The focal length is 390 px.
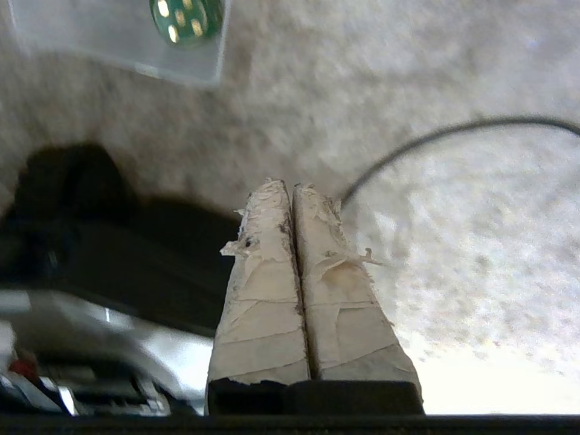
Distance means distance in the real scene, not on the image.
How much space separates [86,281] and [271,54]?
0.28m

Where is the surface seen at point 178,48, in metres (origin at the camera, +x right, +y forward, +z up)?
(-0.106, 0.360, 0.160)

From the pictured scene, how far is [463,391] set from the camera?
882 mm

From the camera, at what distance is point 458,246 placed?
0.57 meters

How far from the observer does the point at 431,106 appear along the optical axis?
1.387 feet

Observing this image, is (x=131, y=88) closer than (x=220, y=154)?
Yes

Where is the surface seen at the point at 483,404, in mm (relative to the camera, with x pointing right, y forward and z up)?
(434, 917, -425)

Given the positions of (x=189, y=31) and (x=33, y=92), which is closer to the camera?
(x=189, y=31)

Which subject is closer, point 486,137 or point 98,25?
point 98,25

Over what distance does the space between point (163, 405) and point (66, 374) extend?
10.7cm

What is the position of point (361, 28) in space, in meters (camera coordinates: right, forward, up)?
(0.066, 0.375, 0.179)

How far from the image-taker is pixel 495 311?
0.67 meters

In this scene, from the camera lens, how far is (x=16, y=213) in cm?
39.5

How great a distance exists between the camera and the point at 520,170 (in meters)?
0.47

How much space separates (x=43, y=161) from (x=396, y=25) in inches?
15.43

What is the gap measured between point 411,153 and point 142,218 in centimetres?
32.3

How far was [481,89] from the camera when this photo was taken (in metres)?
0.41

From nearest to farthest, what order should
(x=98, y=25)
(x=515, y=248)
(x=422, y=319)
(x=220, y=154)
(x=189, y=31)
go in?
(x=189, y=31), (x=98, y=25), (x=220, y=154), (x=515, y=248), (x=422, y=319)

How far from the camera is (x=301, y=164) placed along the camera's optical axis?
0.48 meters

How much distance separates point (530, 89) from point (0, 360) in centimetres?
60.1

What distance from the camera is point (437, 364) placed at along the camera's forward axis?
31.81 inches

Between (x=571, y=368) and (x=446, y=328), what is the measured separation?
0.28 m

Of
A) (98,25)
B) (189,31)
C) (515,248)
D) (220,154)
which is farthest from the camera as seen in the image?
(515,248)
